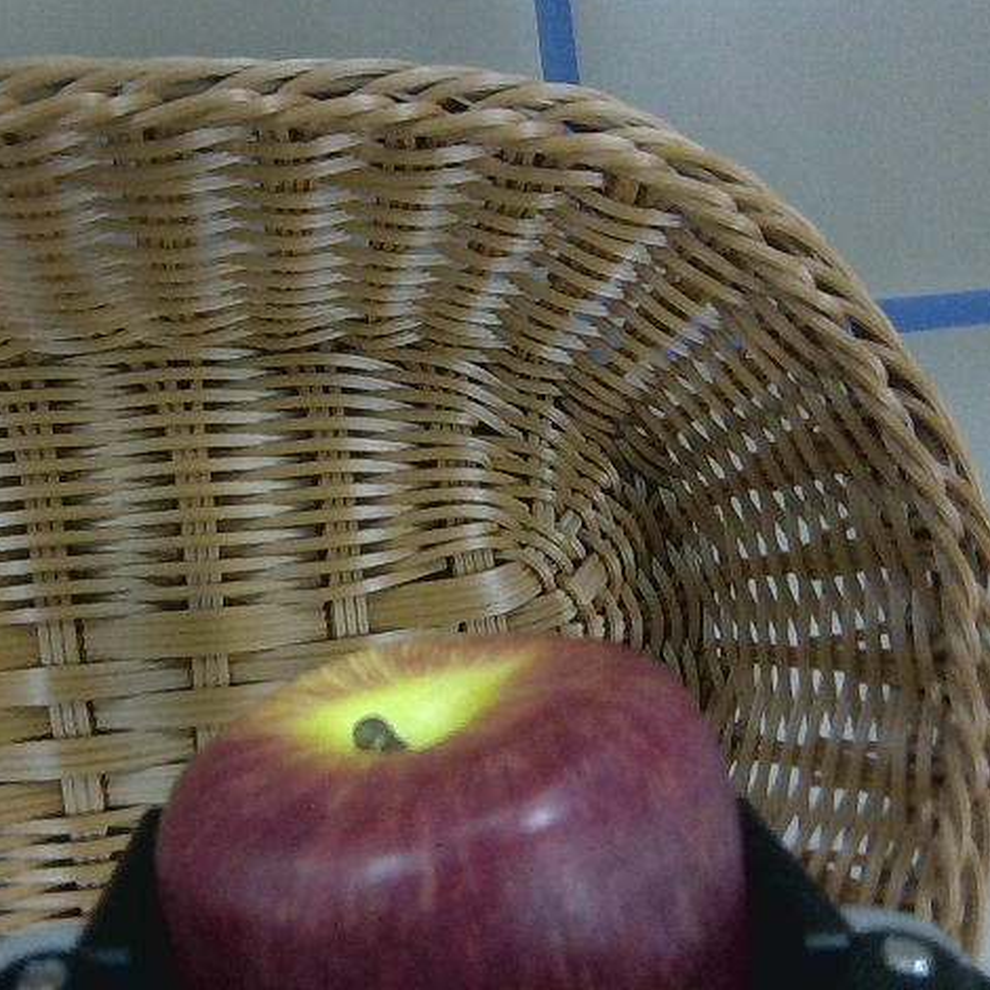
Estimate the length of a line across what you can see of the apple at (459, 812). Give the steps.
True size ≈ 7.9 cm
Opposite edges: (165, 812), (738, 812)
Size in the image = 738 − 165 = 573 px
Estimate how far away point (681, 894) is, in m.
0.120
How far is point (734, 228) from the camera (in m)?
0.200
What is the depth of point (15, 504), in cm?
22.8
